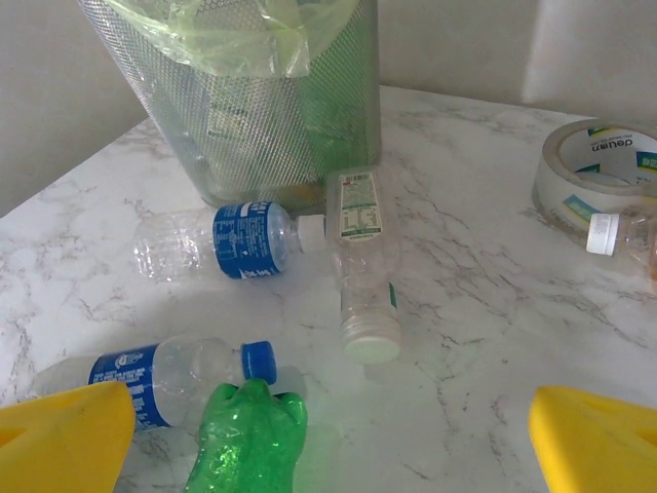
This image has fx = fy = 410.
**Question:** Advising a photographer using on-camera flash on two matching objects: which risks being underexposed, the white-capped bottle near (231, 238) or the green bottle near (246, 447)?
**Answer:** the white-capped bottle

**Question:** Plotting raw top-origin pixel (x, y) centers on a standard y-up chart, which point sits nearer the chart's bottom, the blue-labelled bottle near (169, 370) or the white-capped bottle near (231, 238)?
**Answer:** the white-capped bottle

